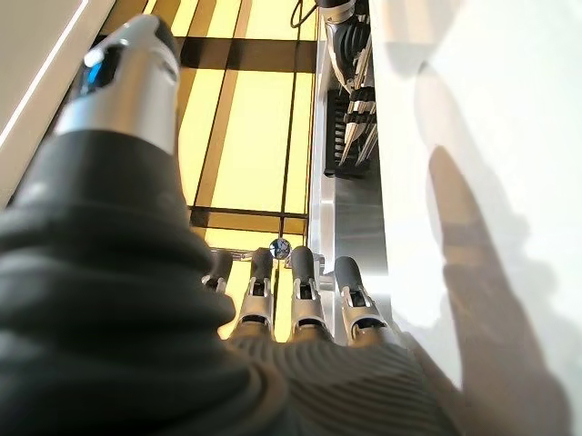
<question>Going by depth from the camera, is the point at <192, 89> the nearer one relative to the point at <212, 220>? (Y/N)</question>
<answer>N.</answer>
<question>From this vantage point, how far off is the point at <306, 125>? Answer in a sentence.</question>
<answer>The estimated depth of the point at <306, 125> from the camera is 82.4 cm.</answer>
<question>Given the point at <288, 151> and the point at <342, 193>, return the one closer to the camera. Answer in a sentence.</question>
<answer>Of the point at <288, 151> and the point at <342, 193>, nearest the camera position is the point at <342, 193>.</answer>
<question>Estimate how far from the lens the point at <35, 59> is. Answer in a sentence.</question>
<answer>The camera sees the point at <35, 59> at a depth of 76.6 cm.</answer>
<question>depth of the point at <294, 70>
Answer in a sentence.</question>
<answer>The z-distance from the camera to the point at <294, 70> is 94.0 cm.</answer>
<question>Say how far the point at <288, 151> is from the point at <212, 220>. Answer in a sentence.</question>
<answer>distance from the point at <288, 151> to the point at <212, 220> is roughly 28.4 cm</answer>
